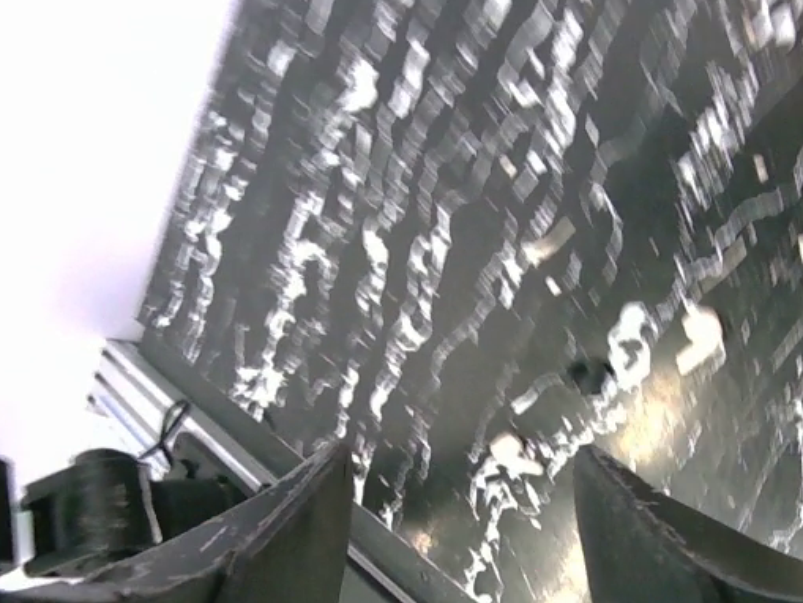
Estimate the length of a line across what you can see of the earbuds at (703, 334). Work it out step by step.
Actual span ≈ 3.0 cm
Endpoints: (698, 364), (708, 308)
Span in pixels = √((708 − 698)² + (364 − 308)²) = 57 px
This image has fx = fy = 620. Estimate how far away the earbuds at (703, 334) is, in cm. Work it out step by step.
Depth = focal length × actual span / span in pixels = 620 × 3.0 / 57 = 32.6 cm
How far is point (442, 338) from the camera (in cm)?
42.3
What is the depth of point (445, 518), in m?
0.406
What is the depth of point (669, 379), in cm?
32.9
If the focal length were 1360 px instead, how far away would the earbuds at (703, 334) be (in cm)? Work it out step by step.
Depth = focal length × actual span / span in pixels = 1360 × 3.0 / 57 = 71.6 cm
